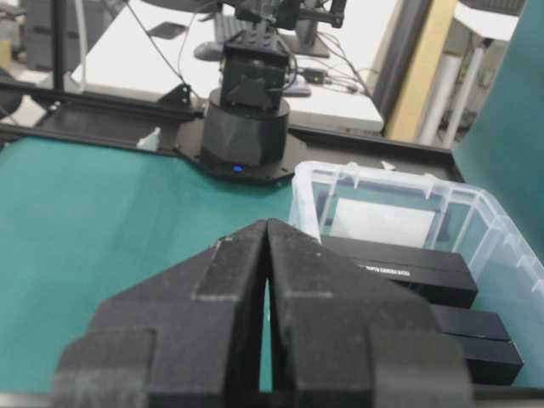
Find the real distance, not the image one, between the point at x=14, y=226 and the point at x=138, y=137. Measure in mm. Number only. 254
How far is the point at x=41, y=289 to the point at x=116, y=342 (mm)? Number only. 460
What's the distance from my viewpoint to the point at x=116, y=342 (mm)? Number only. 80
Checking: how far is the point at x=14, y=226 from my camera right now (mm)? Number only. 576
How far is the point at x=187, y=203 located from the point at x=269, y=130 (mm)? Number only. 136
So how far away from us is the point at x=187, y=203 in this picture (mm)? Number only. 665
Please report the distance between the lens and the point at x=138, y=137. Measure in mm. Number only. 785
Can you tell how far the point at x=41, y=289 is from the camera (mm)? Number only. 502
